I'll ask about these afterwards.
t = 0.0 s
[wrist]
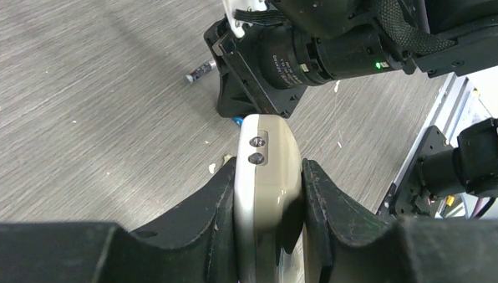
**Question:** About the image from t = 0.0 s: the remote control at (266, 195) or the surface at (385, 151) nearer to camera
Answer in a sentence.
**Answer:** Of the two, the remote control at (266, 195) and the surface at (385, 151), the one nearest the camera is the remote control at (266, 195).

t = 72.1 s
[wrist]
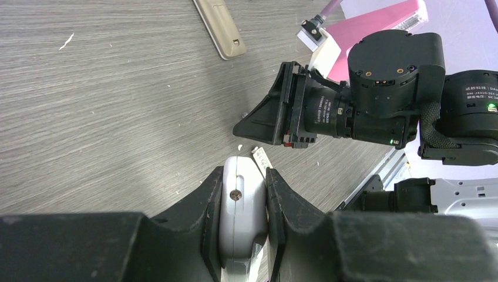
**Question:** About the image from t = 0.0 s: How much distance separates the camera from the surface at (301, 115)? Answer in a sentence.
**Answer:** The distance from the camera to the surface at (301, 115) comes out to 45.1cm.

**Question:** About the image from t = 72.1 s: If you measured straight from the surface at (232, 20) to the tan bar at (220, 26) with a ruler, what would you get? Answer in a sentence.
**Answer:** The tan bar at (220, 26) lies at a distance from the surface at (232, 20) of about 2.9cm.

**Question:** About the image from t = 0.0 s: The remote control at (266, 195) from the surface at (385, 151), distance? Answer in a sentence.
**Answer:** The estimated distance from the surface at (385, 151) to the remote control at (266, 195) is 44.9cm.

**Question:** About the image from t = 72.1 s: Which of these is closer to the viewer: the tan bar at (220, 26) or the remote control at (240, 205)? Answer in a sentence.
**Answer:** Looking at the tan bar at (220, 26) and the remote control at (240, 205), what sits nearer the lens is the remote control.

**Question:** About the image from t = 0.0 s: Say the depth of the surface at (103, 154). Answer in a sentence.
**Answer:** The surface at (103, 154) lies at roughly 32.6cm from the camera.

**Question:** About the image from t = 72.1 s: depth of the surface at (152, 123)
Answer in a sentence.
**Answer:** Looking through the camera, the surface at (152, 123) is about 30.6cm away.

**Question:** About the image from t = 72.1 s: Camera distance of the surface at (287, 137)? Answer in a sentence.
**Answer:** Measured from the camera, the surface at (287, 137) is 29.7cm away.

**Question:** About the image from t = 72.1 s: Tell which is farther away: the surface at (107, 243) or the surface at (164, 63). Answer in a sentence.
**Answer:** Between the surface at (107, 243) and the surface at (164, 63), the greater distance from the camera belongs to the surface at (164, 63).

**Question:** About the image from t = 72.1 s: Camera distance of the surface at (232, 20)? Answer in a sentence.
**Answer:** Along the camera's viewing axis, the surface at (232, 20) is 39.3cm out.

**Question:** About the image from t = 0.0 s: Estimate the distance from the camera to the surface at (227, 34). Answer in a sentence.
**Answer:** The scene depth at the surface at (227, 34) is 27.8cm.

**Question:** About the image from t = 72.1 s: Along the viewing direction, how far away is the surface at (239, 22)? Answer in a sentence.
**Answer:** The scene depth at the surface at (239, 22) is 43.4cm.

